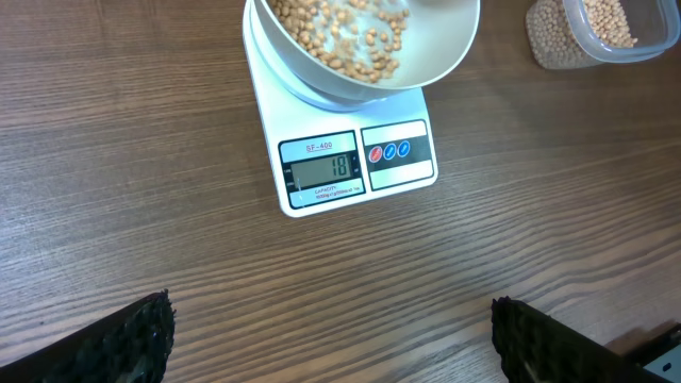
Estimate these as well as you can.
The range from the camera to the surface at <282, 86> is 0.276 m.
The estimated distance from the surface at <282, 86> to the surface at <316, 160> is 0.065 m.
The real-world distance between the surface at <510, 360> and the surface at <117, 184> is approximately 0.268 m.
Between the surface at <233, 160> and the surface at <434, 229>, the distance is 0.196 m.
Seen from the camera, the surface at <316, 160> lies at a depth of 0.283 m.
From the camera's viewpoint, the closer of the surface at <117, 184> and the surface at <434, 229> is the surface at <117, 184>.
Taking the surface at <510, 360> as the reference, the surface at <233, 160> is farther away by 0.188 m.
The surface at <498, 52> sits 0.391 m from the camera.
